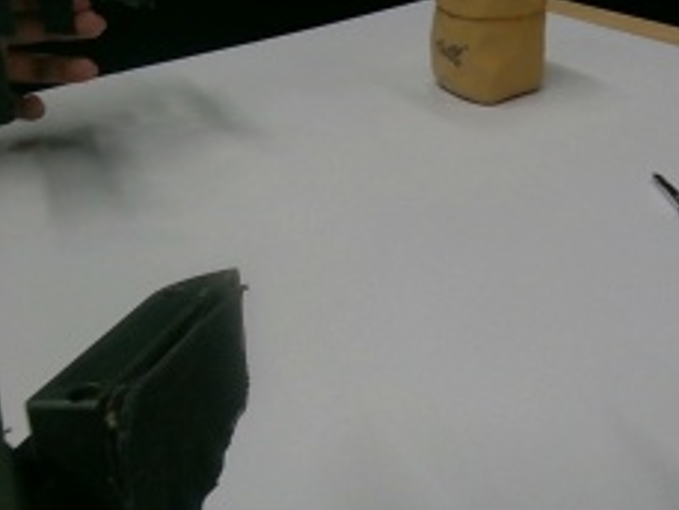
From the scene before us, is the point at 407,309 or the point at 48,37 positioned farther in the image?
the point at 48,37

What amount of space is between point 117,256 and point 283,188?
0.311ft

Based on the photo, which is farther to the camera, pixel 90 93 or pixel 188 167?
pixel 90 93

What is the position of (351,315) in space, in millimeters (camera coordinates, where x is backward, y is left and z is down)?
(-272, -6, 26)

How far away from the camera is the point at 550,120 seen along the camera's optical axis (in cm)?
40.4

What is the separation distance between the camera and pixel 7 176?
1.459ft

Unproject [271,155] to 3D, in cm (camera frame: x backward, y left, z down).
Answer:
(-41.6, 4.1, -6.2)

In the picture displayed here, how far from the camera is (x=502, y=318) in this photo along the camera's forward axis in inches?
9.98

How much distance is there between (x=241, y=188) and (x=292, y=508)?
222 mm

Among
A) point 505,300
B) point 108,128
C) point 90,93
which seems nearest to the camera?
point 505,300

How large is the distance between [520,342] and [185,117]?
13.18 inches

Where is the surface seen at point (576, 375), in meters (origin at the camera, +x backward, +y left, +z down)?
(-0.222, -0.085, 0.043)

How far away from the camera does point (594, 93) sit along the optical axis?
0.427m

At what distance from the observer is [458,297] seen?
0.887 feet

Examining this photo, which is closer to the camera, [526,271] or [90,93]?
[526,271]

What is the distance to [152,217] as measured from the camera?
369 millimetres

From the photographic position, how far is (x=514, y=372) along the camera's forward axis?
0.751 feet

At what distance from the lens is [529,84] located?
1.429 ft

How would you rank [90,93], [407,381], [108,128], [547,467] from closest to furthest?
[547,467], [407,381], [108,128], [90,93]

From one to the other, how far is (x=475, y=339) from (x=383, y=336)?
3.7 cm

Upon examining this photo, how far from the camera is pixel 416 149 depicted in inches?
15.49

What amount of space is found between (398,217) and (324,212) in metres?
0.042

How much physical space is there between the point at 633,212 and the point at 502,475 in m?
0.170
